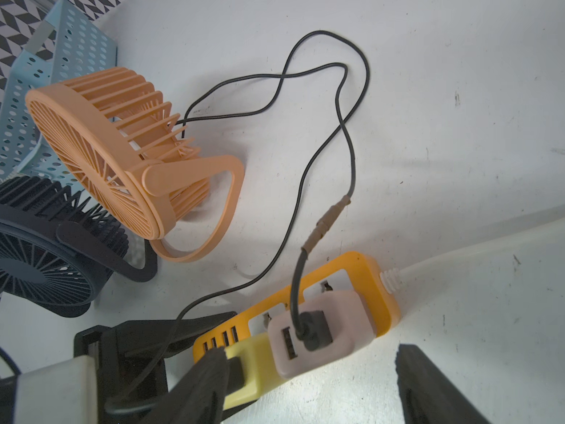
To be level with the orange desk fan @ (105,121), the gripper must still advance 0.11m.
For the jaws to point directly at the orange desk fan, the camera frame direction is up.
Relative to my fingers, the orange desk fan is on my left.
